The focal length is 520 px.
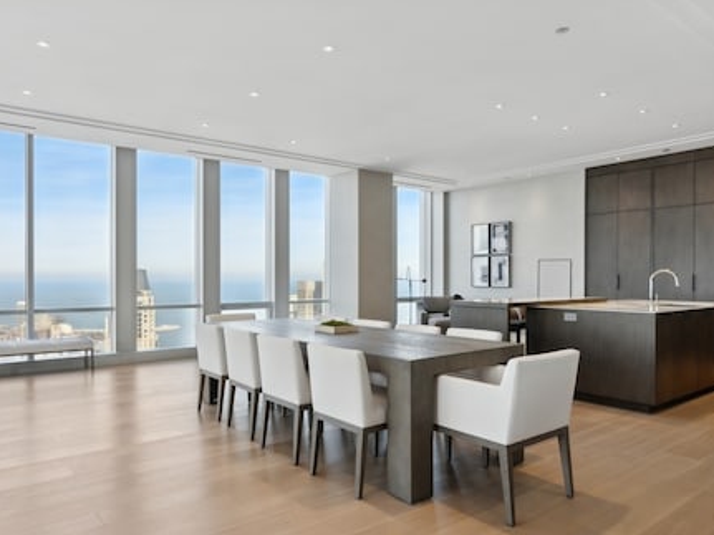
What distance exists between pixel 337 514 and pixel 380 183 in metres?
6.89

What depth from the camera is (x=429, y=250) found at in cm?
1115

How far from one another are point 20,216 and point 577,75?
636cm

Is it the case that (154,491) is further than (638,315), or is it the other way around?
(638,315)

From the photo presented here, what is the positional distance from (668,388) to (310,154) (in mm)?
5154

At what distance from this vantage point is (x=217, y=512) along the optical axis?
8.36 feet

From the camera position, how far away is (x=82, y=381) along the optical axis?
18.4 feet

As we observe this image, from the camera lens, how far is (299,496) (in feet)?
9.18

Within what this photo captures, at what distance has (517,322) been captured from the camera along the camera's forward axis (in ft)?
19.2

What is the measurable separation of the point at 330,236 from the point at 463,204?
311 centimetres

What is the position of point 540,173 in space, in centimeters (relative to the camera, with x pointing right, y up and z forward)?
(306, 158, 924)

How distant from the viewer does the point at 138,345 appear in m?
7.11

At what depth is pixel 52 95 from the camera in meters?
4.79

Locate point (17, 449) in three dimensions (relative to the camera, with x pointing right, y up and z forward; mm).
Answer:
(-2347, -1261, 3347)

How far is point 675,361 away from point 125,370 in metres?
5.97

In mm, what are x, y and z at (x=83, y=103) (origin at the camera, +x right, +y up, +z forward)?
(-2779, 1666, 5074)

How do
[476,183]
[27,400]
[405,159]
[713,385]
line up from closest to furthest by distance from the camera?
[27,400], [713,385], [405,159], [476,183]

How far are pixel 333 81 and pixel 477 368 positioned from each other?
2903 millimetres

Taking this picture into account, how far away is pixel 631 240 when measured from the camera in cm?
832

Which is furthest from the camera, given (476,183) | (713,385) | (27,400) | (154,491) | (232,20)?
(476,183)

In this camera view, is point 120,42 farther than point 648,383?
No

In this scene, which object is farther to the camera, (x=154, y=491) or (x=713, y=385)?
(x=713, y=385)

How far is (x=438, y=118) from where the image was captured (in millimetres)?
6073
